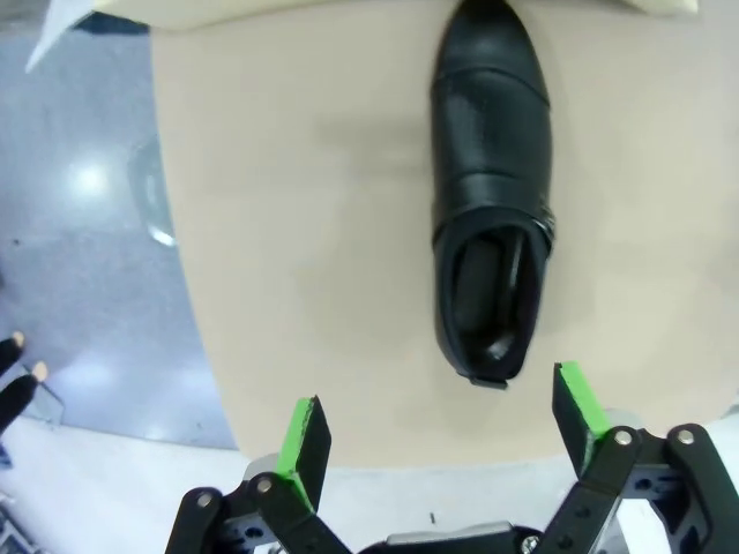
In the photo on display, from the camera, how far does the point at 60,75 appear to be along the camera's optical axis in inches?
43.94

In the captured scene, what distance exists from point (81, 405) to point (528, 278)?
7.381 ft

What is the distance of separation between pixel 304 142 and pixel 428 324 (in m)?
0.182

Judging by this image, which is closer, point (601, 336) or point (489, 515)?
point (601, 336)

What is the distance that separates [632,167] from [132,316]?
5.461 feet

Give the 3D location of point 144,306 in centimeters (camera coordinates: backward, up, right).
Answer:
(-144.0, -8.5, -86.2)

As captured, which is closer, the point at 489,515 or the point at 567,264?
the point at 567,264

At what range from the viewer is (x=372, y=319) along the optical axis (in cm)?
35.7

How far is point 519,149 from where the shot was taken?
9.50 inches

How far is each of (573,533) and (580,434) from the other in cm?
4.6

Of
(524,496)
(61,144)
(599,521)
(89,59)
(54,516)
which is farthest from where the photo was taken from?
(54,516)

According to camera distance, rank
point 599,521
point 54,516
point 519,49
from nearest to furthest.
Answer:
point 599,521 → point 519,49 → point 54,516

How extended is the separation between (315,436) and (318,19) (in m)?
0.290

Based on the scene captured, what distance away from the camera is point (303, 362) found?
380 mm

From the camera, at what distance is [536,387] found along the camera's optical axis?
14.60 inches

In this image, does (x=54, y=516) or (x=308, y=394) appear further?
(x=54, y=516)

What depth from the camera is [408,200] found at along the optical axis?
319mm

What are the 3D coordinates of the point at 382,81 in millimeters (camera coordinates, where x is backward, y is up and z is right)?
(-287, 151, 9)

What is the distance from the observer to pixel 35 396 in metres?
1.757

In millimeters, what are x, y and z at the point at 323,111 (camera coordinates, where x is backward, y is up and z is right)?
(-298, 131, -36)

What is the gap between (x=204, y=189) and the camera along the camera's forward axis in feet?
1.076

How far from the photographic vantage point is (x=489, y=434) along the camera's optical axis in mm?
394

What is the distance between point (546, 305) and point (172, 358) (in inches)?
60.19
